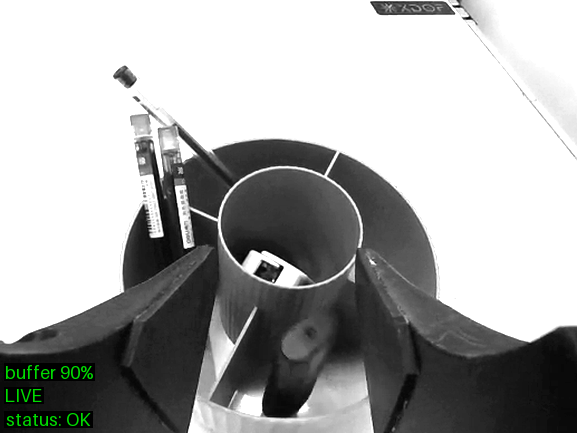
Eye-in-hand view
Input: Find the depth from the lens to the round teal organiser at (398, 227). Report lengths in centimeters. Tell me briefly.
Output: That's 23.9 centimeters.
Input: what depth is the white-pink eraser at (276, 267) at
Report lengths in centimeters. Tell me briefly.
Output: Looks like 20.5 centimeters.
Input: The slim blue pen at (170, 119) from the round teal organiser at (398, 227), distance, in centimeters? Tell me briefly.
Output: roughly 13.1 centimeters
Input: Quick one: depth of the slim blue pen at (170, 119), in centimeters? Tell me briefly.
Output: Approximately 20.8 centimeters.
